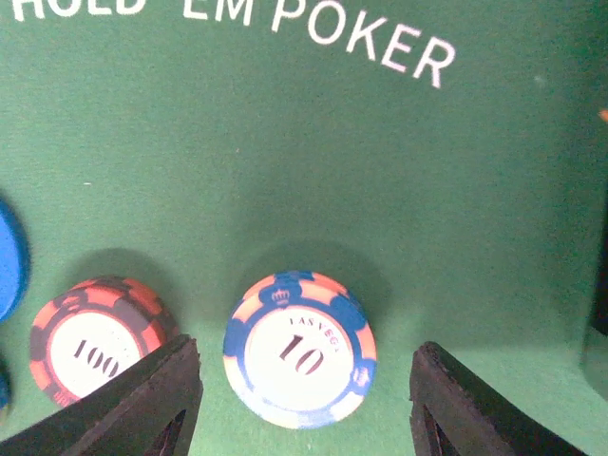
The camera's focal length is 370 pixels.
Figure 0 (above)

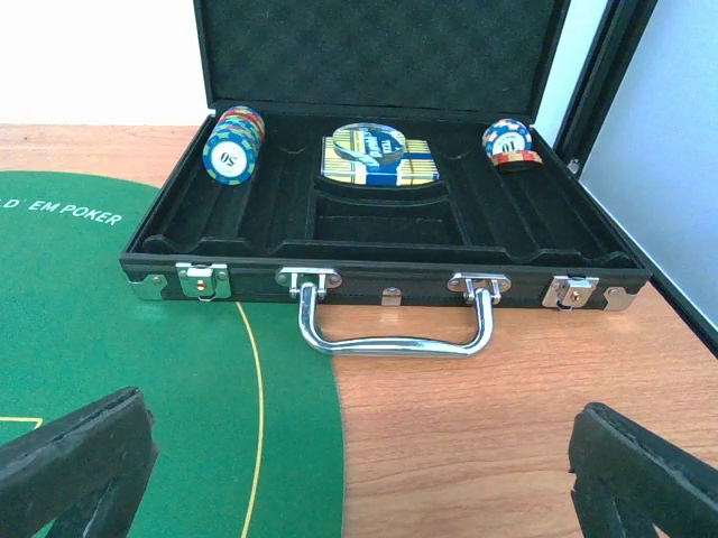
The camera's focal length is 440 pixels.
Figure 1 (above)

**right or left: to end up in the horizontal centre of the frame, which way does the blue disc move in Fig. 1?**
left

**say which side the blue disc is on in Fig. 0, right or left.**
left

